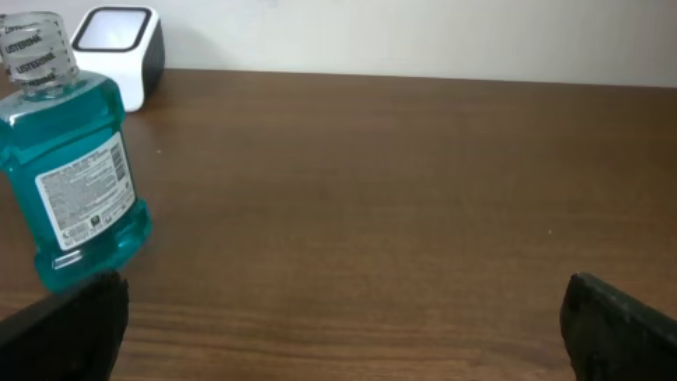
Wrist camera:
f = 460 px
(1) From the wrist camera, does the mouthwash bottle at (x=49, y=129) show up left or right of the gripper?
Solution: Left
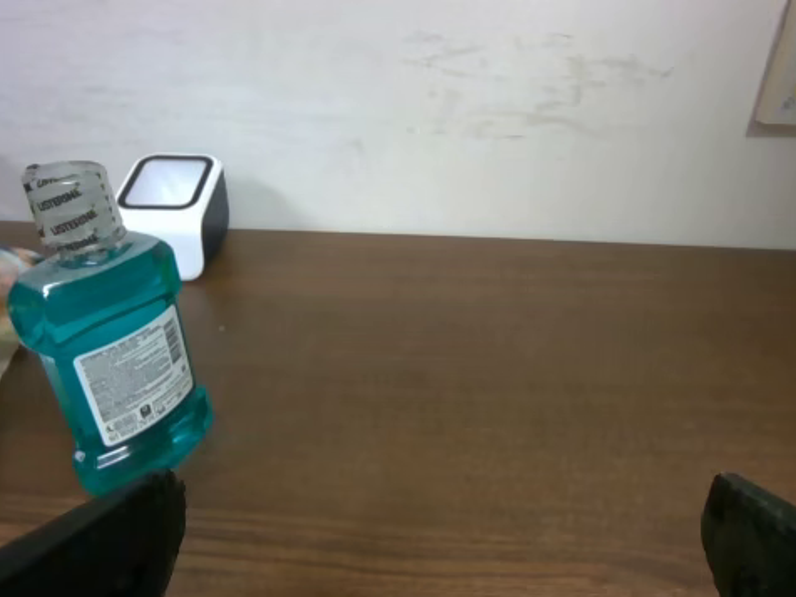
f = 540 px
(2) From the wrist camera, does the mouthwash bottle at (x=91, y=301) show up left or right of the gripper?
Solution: Left
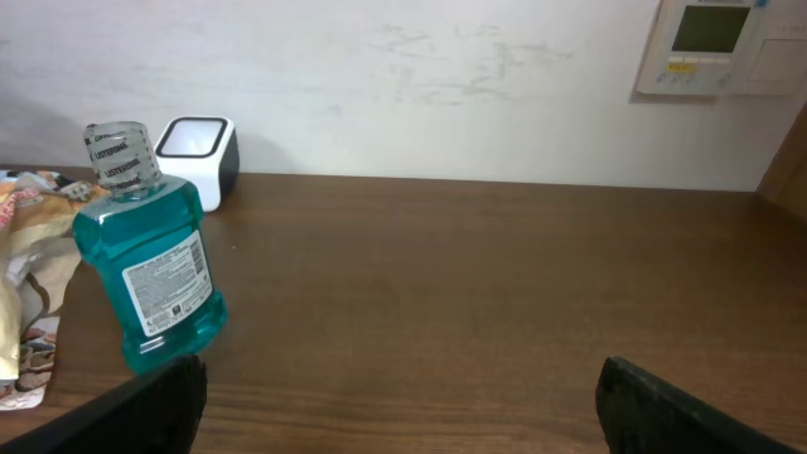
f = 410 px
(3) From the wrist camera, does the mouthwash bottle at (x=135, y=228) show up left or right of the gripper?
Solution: Left
